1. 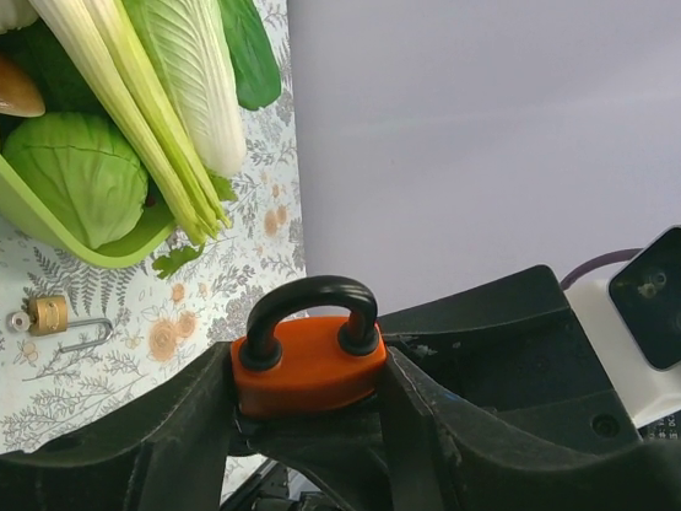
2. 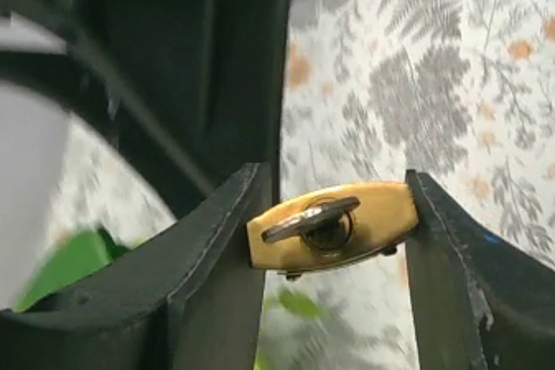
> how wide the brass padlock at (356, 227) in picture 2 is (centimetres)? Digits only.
1.4
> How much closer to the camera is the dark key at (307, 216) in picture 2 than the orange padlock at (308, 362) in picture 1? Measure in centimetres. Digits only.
2.6
